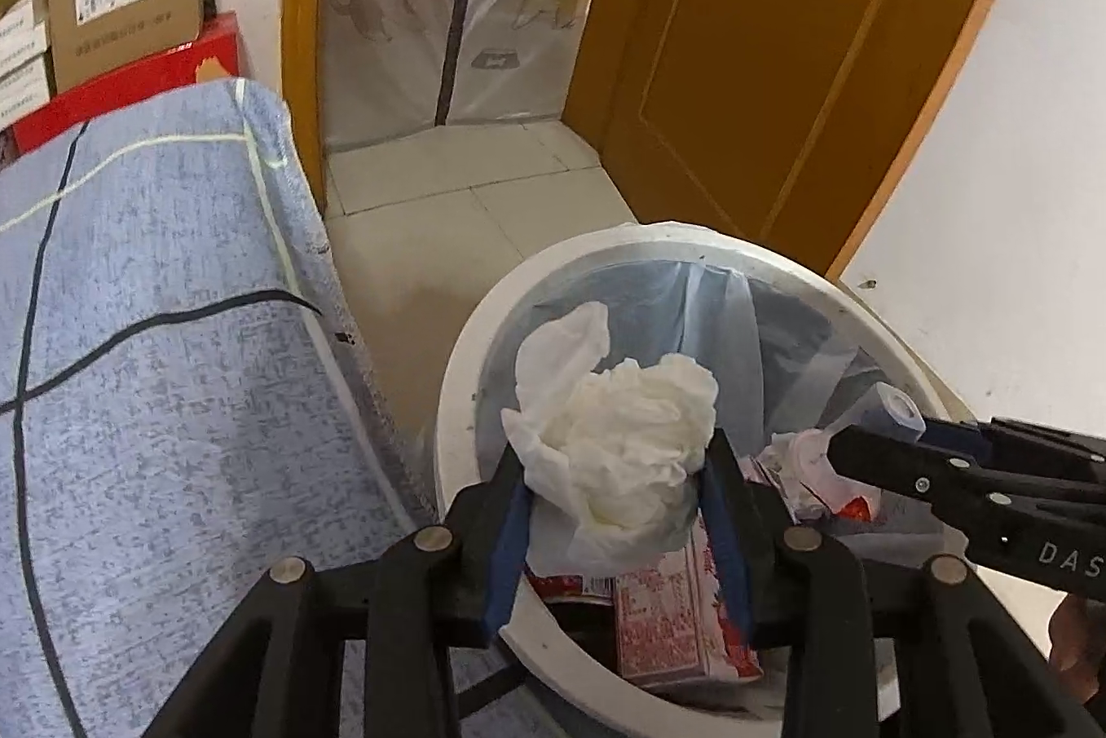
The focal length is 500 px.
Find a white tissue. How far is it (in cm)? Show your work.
Pixel: (611, 447)
Edges: (503, 424), (700, 466)
Span in pixels = sqrt((700 - 503)^2 + (466 - 424)^2) = 201 px
Actual span ≈ 4.1 cm
Depth = focal length * actual span / span in pixels = 500 * 4.1 / 201 = 10.2 cm
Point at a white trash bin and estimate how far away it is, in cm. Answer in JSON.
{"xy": [557, 277], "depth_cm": 21.8}
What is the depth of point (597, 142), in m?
1.370
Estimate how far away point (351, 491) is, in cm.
13.0
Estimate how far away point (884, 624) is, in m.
0.061
